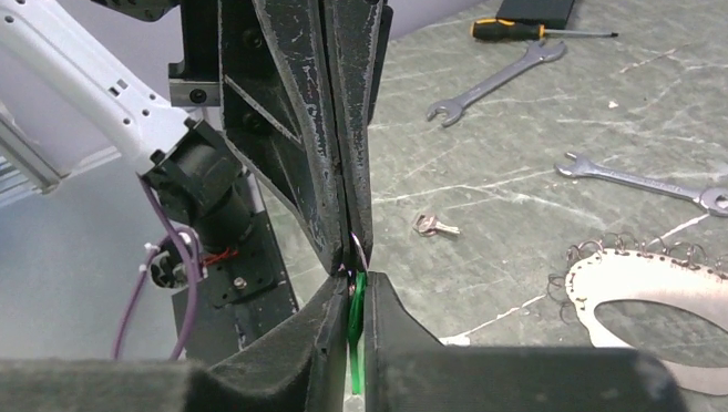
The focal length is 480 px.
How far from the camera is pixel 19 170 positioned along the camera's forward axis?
71.2 cm

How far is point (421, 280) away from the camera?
0.478 m

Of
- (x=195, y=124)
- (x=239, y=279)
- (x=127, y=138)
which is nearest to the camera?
(x=127, y=138)

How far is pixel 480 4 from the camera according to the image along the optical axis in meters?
0.790

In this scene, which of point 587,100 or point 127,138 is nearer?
point 127,138

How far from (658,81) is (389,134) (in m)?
0.338

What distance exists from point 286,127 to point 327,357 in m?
0.087

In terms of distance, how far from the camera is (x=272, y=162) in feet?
0.556

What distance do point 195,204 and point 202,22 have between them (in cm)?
32.0

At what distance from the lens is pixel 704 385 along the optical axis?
35.4cm

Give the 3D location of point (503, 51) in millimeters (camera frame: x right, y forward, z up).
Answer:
(202, 694, 223)

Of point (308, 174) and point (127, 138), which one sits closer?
point (308, 174)

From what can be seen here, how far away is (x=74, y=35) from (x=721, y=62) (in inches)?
27.66

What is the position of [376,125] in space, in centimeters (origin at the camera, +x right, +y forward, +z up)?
(1.7, 65.3, 10.8)

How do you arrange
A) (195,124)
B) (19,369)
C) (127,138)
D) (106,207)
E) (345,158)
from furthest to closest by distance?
(106,207) → (195,124) → (127,138) → (345,158) → (19,369)

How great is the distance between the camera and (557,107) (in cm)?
59.2

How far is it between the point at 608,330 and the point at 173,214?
1.395 ft

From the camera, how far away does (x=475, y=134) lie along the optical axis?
59.6 cm

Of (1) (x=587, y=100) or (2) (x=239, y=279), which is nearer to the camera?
(2) (x=239, y=279)

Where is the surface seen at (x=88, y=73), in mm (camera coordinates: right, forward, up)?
(-235, 418, 113)

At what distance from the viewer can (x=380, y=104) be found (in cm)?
68.0

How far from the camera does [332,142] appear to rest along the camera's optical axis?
0.134 meters

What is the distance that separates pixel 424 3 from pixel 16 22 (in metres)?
0.572
